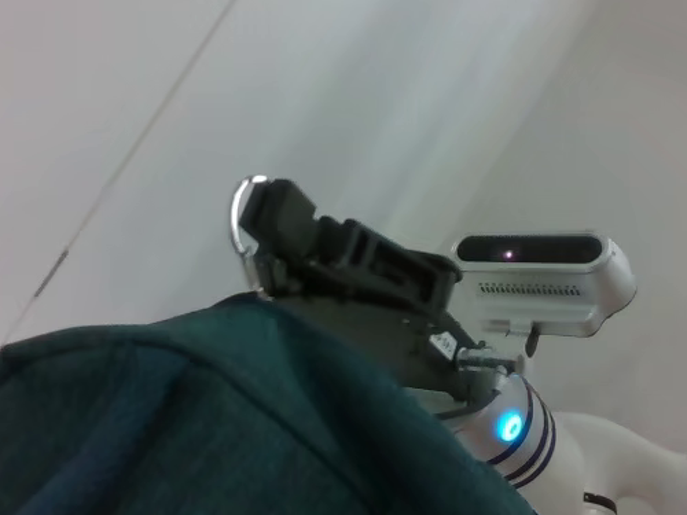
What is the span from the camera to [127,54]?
0.587 metres

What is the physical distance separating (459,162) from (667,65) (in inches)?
21.58

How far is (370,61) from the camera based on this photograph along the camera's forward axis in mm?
916

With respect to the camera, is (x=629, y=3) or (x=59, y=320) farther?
(x=629, y=3)

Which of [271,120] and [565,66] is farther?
[565,66]

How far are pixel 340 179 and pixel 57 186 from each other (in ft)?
1.548

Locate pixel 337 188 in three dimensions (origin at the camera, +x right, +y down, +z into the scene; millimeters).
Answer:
(-8, -85, 1036)

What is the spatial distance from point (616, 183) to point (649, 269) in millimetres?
184

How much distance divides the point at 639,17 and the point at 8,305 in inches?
56.60

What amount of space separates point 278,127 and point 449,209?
76.4 cm

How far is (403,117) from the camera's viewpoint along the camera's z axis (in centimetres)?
109.1

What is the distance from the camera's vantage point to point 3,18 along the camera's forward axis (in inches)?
19.12

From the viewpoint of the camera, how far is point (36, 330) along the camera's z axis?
675 mm

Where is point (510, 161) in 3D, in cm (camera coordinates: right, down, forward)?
(34.0, -19.7, 170.2)

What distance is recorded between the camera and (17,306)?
0.638 m

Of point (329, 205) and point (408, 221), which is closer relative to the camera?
point (329, 205)

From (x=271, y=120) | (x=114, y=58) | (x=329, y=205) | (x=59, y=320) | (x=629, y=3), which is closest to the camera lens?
(x=114, y=58)

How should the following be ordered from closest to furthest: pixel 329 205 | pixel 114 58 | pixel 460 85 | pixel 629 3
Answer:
1. pixel 114 58
2. pixel 329 205
3. pixel 460 85
4. pixel 629 3

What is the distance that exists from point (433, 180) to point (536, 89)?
397 millimetres

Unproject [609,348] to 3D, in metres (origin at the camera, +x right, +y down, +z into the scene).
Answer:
(0.522, 0.178, 1.642)

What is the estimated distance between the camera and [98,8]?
1.778ft

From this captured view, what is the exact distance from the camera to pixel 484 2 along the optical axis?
3.646 ft

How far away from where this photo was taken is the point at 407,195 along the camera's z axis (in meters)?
1.283
